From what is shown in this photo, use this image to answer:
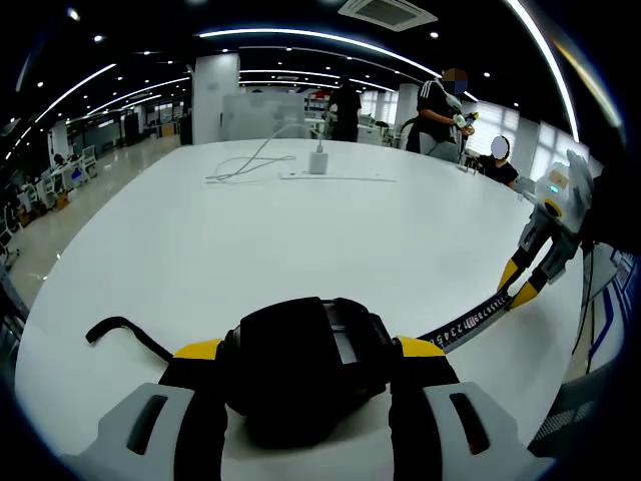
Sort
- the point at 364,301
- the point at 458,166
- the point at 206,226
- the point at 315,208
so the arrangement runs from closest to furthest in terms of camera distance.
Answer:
1. the point at 364,301
2. the point at 206,226
3. the point at 315,208
4. the point at 458,166

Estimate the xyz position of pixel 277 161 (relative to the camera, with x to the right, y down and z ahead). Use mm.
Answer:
(-109, -234, 568)

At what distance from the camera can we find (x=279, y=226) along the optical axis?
0.291 m

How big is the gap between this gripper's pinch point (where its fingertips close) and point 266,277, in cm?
11.3

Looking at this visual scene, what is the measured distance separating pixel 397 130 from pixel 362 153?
206.79 inches

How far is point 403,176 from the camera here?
0.592 meters

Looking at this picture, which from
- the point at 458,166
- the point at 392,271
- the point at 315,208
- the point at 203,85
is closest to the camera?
the point at 392,271

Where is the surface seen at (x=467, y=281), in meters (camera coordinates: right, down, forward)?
(0.204, 0.050, 0.230)

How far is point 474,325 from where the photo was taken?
15.5 centimetres

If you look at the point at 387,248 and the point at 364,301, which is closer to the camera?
the point at 364,301

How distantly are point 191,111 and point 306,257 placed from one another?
16.823ft

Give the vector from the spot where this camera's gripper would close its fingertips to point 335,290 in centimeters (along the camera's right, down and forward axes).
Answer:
(1.5, -1.3, 9.1)

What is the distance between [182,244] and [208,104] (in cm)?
489.4

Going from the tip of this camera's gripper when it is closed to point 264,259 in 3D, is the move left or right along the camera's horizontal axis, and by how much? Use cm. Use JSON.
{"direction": "left", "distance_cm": 6.1}

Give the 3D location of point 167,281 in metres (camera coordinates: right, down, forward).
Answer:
(-0.159, 0.040, 0.186)

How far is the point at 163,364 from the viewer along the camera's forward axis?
113 millimetres

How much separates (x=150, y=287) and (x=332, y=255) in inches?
8.40

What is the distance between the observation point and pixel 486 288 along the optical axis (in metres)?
0.219

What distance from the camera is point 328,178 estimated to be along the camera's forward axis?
481mm

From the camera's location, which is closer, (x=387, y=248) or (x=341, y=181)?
(x=387, y=248)

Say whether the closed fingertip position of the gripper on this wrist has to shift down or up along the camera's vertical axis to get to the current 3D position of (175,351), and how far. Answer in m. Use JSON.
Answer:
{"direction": "down", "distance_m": 0.028}

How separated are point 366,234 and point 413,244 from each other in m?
0.073

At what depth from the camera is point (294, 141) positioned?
896 millimetres

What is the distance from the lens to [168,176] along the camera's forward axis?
1.482 feet

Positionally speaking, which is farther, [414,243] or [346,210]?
[346,210]

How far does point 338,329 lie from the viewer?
7.4 cm

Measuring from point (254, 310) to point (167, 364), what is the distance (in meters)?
0.093
